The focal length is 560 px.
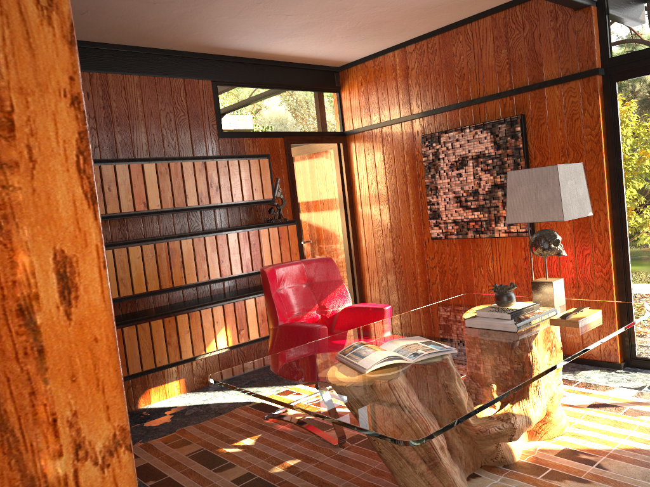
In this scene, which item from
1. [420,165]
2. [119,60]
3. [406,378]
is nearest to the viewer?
[406,378]

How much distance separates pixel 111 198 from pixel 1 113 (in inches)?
133

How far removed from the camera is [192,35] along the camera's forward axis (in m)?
3.94

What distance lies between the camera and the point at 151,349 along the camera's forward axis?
3.76 m

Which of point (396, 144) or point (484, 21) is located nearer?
point (484, 21)

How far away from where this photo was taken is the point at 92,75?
3860 mm

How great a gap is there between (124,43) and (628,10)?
333 cm

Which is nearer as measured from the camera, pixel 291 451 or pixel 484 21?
pixel 291 451

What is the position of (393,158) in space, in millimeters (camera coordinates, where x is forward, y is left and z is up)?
(4985, -604, 756)

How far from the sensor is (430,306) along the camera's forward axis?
3.31m

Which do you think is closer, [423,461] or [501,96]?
[423,461]

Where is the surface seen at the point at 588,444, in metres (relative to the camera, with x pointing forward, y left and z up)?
(2.73, -1.28, -0.98)

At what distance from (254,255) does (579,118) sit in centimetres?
248

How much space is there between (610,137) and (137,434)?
3.57 metres

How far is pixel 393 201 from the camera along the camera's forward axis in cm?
505

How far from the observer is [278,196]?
461 cm

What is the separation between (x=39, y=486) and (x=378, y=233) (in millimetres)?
4850

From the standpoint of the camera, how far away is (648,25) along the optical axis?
11.2ft

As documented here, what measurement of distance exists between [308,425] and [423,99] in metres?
2.80

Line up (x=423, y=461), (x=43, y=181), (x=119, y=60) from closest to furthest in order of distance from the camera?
(x=43, y=181) → (x=423, y=461) → (x=119, y=60)

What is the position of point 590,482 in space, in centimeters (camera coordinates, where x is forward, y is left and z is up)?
(239, -112, -102)

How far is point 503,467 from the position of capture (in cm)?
259

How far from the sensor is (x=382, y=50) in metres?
4.89
